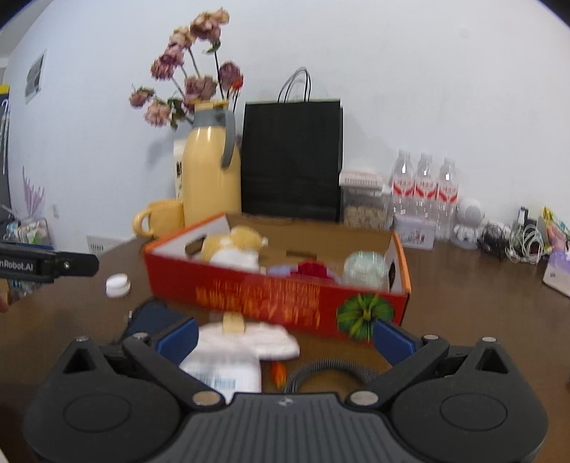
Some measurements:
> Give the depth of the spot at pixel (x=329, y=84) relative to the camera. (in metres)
0.670 metres
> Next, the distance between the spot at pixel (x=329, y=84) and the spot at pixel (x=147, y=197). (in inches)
30.3 inches
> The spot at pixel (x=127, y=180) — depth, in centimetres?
96.4 centimetres
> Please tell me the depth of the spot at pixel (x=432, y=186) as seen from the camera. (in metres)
0.616 metres
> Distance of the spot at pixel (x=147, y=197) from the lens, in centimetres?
95.3 centimetres
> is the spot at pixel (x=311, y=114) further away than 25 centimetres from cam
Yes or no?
Yes
